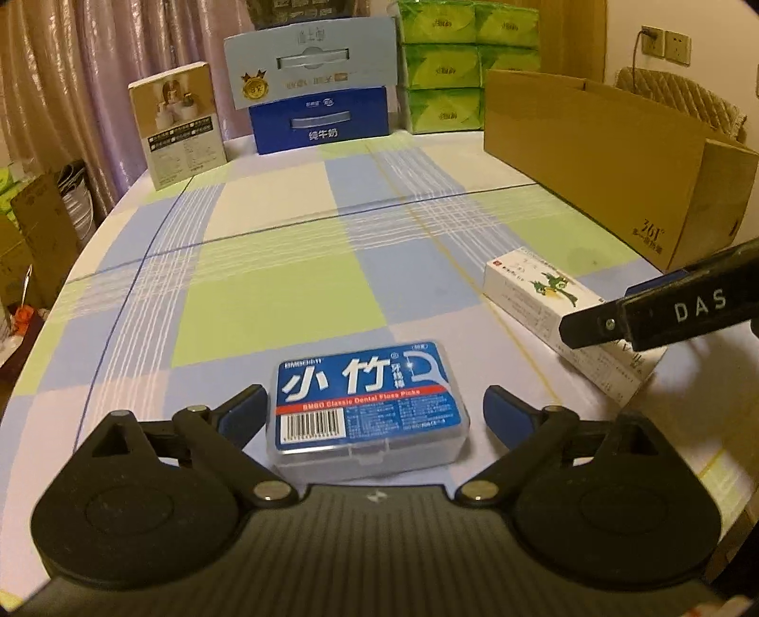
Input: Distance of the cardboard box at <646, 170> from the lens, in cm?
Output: about 22.7 cm
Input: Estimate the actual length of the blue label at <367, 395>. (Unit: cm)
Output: about 7.3 cm
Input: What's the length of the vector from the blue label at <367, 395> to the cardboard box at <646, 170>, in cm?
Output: about 29.9 cm
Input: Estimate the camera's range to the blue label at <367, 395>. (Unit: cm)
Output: about 14.0 cm
